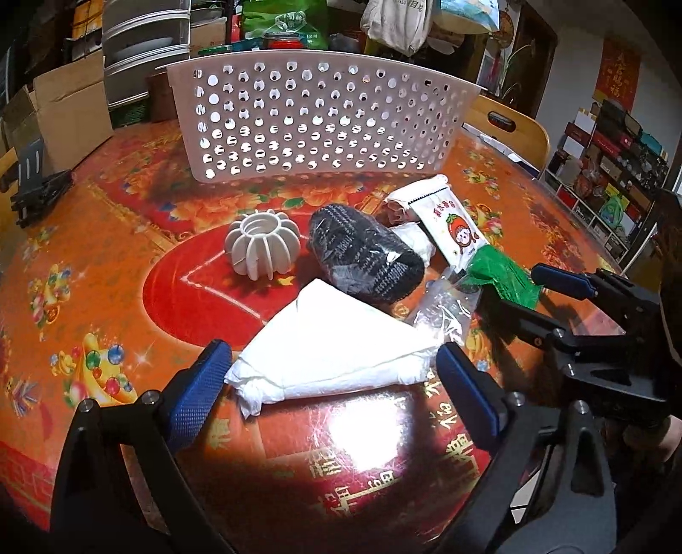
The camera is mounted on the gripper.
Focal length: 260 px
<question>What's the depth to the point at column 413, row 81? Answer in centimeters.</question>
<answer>Approx. 17.0 centimeters</answer>
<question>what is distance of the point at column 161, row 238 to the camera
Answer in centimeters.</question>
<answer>Approx. 17.1 centimeters</answer>
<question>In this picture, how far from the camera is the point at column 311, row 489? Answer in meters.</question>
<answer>Approx. 0.083 meters</answer>
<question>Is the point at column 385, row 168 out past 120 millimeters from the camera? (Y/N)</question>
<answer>Y</answer>
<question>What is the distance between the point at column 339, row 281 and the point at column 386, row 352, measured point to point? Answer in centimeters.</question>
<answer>Approx. 4.5 centimeters</answer>
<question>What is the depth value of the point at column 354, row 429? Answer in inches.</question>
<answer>Approx. 4.1 inches</answer>
